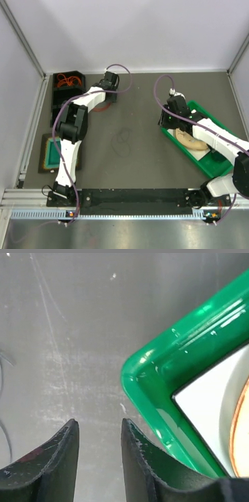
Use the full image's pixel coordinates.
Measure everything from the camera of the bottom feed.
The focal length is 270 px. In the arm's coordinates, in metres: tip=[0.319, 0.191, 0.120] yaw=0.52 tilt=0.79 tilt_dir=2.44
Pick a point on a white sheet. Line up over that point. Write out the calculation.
White sheet: pixel (205, 402)
Going straight down, the gripper lands at: (138, 394)
Gap right in the picture ≈ 0.058 m
Gap up in the picture ≈ 0.000 m
Picture right, in the arm's axes = (cos(yaw), sin(yaw)) = (cos(0.52), sin(0.52)) = (0.868, 0.497)
Picture up, in the arm's axes = (-sin(yaw), cos(yaw)) = (-0.497, 0.868)
Move = gap right × picture right + gap up × picture up = 0.058 × (0.868, 0.497) + 0.000 × (-0.497, 0.868) = (0.050, 0.029) m
New position = tip + move = (0.319, 0.191) + (0.050, 0.029) = (0.369, 0.220) m
Distance to move = √(0.050² + 0.029²) = 0.058 m
Lined up before the move (within 0.02 m)? 0.058 ≥ 0.02, so no
